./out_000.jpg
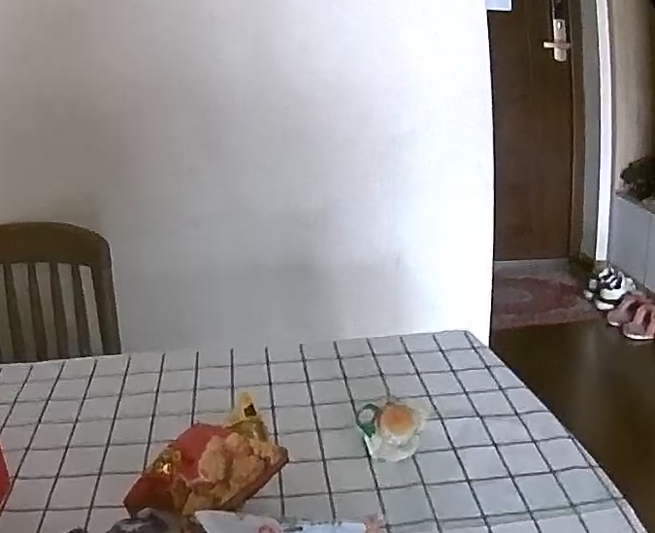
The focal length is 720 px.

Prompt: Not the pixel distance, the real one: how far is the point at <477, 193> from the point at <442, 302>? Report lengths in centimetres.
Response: Roughly 24 cm

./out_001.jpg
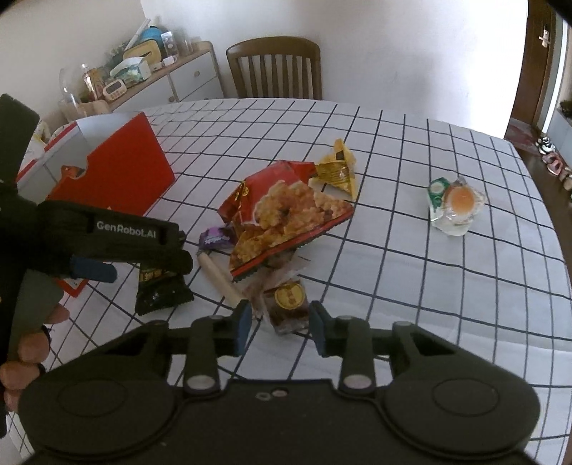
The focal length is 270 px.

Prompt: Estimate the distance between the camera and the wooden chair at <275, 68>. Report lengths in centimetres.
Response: Roughly 90 cm

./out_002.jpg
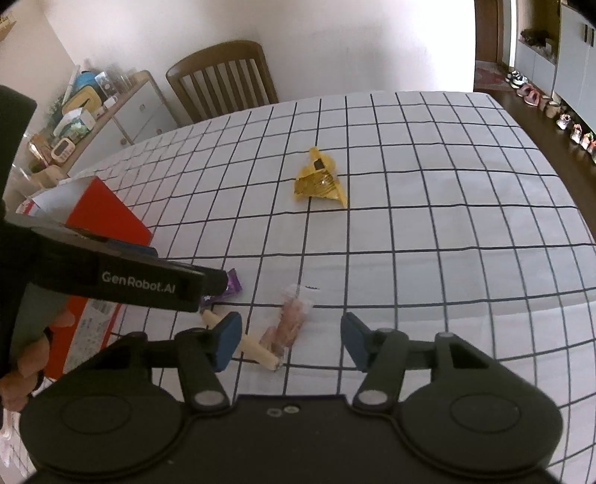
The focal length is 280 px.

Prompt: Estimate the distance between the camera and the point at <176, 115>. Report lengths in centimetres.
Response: Roughly 102 cm

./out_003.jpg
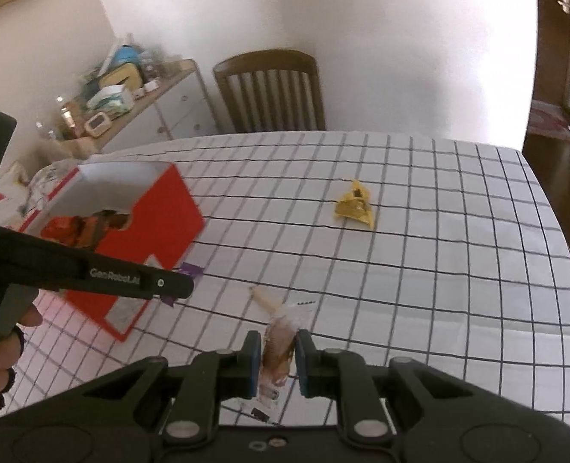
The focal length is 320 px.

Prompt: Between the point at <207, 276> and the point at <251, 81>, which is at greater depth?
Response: The point at <251, 81>

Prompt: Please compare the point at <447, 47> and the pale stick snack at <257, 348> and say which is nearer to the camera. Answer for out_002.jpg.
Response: The pale stick snack at <257, 348>

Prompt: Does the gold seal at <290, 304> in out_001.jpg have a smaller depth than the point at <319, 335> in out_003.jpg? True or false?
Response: True

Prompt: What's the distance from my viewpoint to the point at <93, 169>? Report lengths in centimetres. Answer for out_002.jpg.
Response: Roughly 49 cm

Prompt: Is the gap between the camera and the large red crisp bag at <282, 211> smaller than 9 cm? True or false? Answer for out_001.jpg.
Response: False

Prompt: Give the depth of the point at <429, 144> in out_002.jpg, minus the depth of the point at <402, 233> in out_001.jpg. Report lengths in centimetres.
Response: 4 cm

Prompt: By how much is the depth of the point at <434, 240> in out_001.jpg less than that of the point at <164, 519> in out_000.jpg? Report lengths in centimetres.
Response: 28 cm

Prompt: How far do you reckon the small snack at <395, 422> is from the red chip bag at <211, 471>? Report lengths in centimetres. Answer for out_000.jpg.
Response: Roughly 17 cm

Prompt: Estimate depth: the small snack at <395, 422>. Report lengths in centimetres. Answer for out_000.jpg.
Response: Roughly 58 cm

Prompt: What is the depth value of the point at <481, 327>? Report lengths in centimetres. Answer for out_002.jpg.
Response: Roughly 16 cm

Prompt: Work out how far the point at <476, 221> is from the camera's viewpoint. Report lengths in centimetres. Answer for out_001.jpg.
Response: Roughly 21 cm

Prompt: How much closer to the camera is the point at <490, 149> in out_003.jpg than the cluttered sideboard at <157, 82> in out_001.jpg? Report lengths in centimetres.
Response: 30 cm

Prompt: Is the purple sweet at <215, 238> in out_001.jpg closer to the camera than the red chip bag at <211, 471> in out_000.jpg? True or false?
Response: True

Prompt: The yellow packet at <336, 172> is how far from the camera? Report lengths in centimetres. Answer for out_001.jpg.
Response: Roughly 25 cm

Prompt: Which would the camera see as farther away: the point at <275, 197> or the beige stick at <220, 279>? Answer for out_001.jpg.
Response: The beige stick at <220, 279>

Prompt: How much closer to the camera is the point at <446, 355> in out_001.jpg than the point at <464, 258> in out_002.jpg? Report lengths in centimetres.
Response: 12 cm

